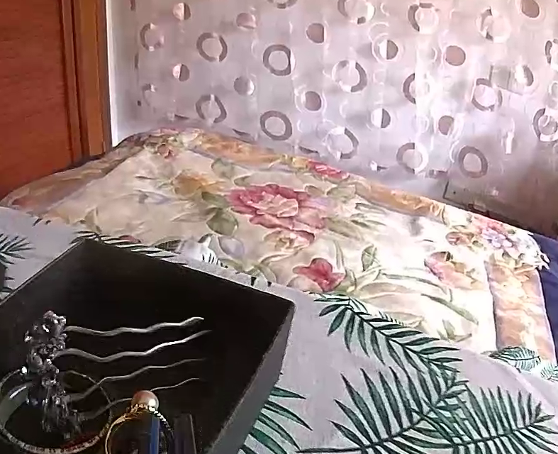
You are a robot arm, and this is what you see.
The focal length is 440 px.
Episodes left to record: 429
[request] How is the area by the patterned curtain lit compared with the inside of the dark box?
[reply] Brighter, with the box in shadow
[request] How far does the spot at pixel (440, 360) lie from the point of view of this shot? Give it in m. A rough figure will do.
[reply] 0.27
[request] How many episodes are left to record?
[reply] 429 episodes
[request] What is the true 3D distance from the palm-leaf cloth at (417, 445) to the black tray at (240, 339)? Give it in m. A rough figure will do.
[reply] 0.11
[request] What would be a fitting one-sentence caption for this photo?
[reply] A dark box of jewelry and a hair comb sits on leaf-print fabric in front of a floral bedspread.
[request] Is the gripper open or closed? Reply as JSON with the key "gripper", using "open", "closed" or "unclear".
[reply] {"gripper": "unclear"}
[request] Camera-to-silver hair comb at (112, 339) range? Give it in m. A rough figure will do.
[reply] 0.23
